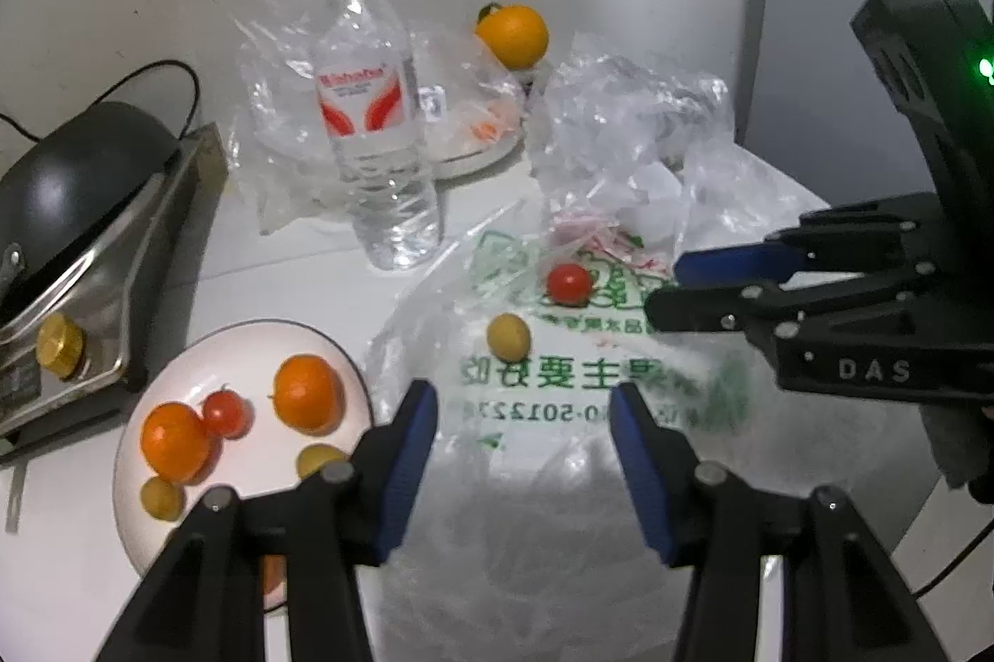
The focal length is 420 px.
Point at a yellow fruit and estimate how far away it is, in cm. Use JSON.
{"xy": [516, 34], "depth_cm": 45.8}
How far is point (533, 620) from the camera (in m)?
0.134
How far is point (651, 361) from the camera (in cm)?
23.7
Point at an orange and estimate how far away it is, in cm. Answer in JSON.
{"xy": [309, 400], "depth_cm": 18.1}
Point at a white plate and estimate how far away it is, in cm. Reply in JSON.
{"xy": [239, 359], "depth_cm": 21.9}
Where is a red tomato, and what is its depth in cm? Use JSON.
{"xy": [566, 284], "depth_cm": 26.1}
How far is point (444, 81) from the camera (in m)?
0.357
